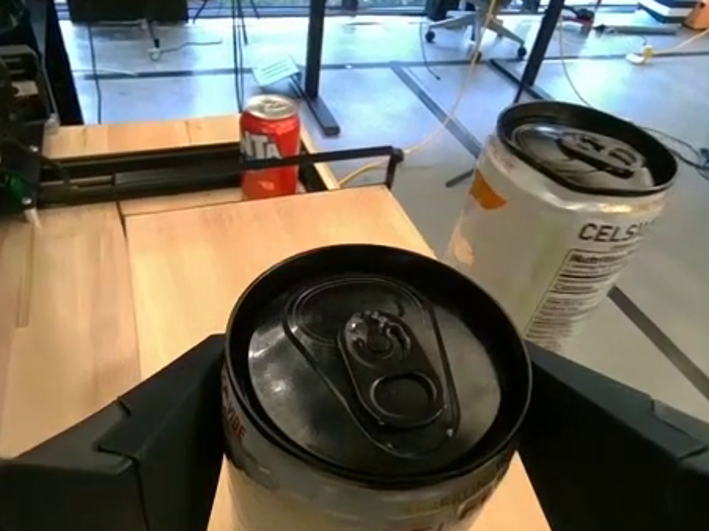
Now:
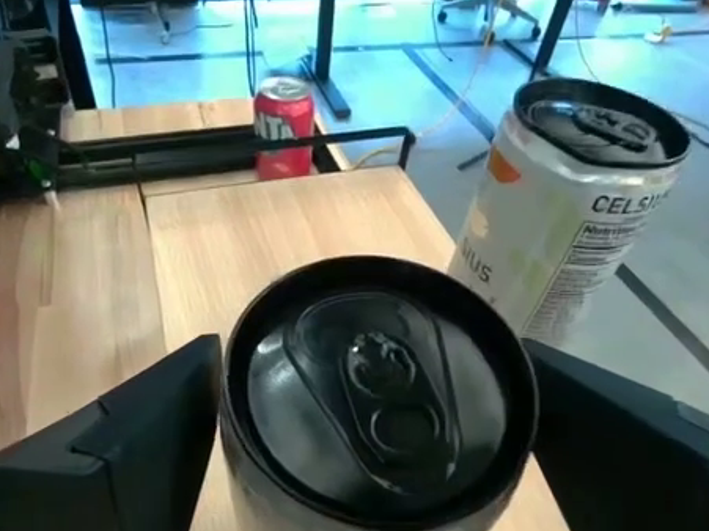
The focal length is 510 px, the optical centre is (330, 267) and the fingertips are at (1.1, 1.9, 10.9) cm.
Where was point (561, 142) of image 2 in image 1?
[545, 167]
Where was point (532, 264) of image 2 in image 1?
[518, 292]
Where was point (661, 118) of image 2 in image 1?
[647, 143]
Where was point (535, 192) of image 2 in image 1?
[520, 218]
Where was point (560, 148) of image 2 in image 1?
[545, 174]
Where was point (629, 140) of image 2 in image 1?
[615, 166]
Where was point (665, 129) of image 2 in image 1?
[652, 155]
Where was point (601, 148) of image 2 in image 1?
[587, 174]
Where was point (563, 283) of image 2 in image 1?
[550, 312]
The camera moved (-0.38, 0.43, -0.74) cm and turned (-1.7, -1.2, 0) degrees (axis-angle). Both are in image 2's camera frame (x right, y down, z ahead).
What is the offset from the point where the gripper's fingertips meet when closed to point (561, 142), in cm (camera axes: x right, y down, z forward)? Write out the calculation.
Same point in image 1: (545, 167)
Lens distortion: small
Without the rotation = (545, 167) rotated by (1.7, 1.2, 0) degrees = (559, 150)
Disparity in y = 150 - 142 = 8 px, too small to triangulate
Depth ≈ 15.2 cm
Right of the camera = (x - centre x) * depth / focal length = (561 - 330) * 15.2 / 510 = 6.9 cm
Down from the camera = (y - centre y) * depth / focal length = (142 - 267) * 15.2 / 510 = -3.7 cm
Offset = (right, down, depth) - fingertips = (6.9, -3.7, 15.2) - (1.1, 1.9, 10.9) = (5.8, -5.6, 4.3) cm
Between the fingers? no
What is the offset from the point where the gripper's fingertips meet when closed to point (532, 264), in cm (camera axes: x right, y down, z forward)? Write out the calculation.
Same point in image 1: (518, 292)
Lens distortion: small
Without the rotation = (518, 292) rotated by (1.7, 1.2, 0) degrees = (530, 277)
Disparity in y = 277 - 264 = 13 px
Pixels from centre = 277 - 267 = 10 px
Depth = (focal length * move down - pixels from centre * move ahead) / disparity = (510 * 0.43 - 10 * (-0.74)) / 13 = (219.3 - (-7.4)) / 13 = 226.7 / 13 = 17.4 cm
Right of the camera = (x - centre x) * depth / focal length = (532 - 330) * 17.4 / 510 = 6.9 cm
Down from the camera = (y - centre y) * depth / focal length = (264 - 267) * 17.4 / 510 = -0.1 cm
Offset = (right, down, depth) - fingertips = (6.9, -0.1, 17.4) - (1.1, 1.9, 10.9) = (5.8, -2.0, 6.5) cm
Between the fingers? no
